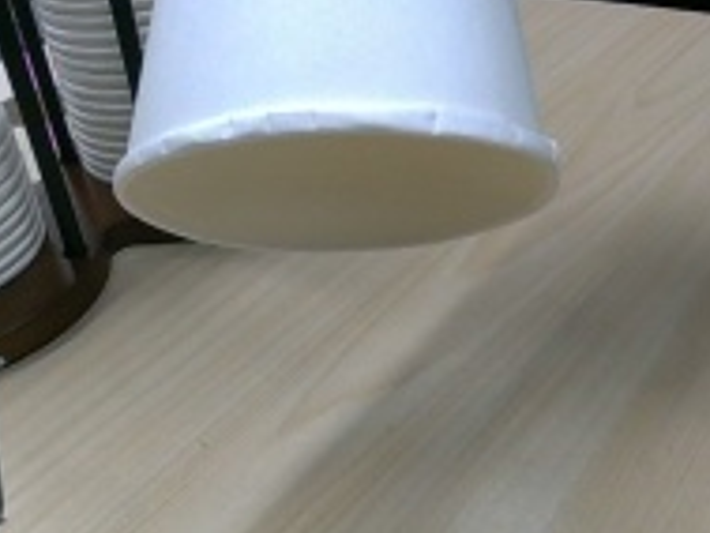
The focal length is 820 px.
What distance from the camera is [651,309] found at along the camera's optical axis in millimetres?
243

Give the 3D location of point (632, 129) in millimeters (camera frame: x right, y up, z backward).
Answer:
(113, 56, -340)

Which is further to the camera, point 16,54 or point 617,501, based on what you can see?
point 16,54

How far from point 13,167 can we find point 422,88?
0.173m

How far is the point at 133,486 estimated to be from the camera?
19.7cm

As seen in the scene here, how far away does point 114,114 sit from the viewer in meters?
0.284

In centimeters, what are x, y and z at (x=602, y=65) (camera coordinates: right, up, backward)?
(11.8, 9.5, -39.7)

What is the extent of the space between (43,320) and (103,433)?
0.163 ft

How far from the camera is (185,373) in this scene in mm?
231

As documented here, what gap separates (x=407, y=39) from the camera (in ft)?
0.413

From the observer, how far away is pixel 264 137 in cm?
12.1

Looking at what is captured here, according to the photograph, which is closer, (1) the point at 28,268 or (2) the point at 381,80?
(2) the point at 381,80

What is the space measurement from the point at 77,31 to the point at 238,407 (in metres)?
0.140

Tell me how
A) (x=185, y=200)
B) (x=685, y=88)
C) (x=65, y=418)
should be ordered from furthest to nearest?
(x=685, y=88) > (x=65, y=418) > (x=185, y=200)

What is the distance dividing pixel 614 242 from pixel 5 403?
0.642 feet

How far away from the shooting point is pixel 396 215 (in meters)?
0.155

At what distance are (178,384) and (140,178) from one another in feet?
0.343

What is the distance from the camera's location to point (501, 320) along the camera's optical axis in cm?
24.2

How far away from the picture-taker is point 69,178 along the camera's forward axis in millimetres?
311

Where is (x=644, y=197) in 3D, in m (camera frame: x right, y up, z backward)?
(0.103, 0.025, -0.295)

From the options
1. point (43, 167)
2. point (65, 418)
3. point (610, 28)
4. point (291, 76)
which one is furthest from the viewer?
point (610, 28)

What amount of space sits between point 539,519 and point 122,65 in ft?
0.636

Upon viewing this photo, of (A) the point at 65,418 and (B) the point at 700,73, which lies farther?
(B) the point at 700,73
